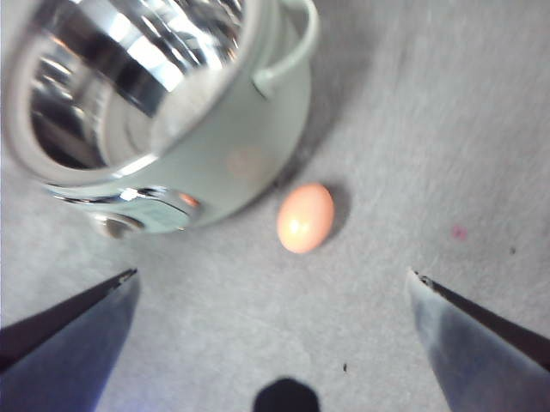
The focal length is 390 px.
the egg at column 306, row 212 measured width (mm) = 44
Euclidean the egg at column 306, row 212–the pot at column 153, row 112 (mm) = 213
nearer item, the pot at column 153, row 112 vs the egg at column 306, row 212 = egg
